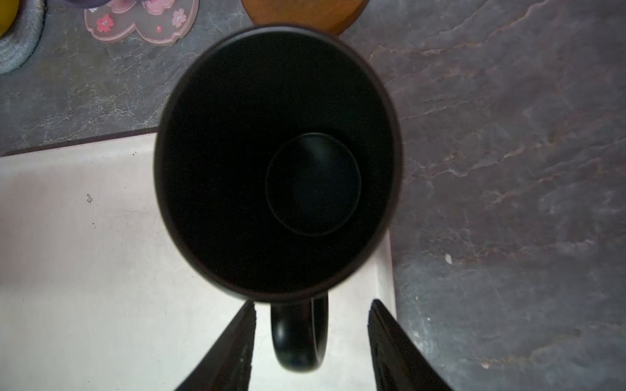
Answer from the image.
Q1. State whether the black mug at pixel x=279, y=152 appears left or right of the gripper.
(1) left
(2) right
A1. 1

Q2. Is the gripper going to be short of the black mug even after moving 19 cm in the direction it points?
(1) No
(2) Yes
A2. 1

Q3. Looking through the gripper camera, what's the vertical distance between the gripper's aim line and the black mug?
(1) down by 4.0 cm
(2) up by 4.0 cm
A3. 2

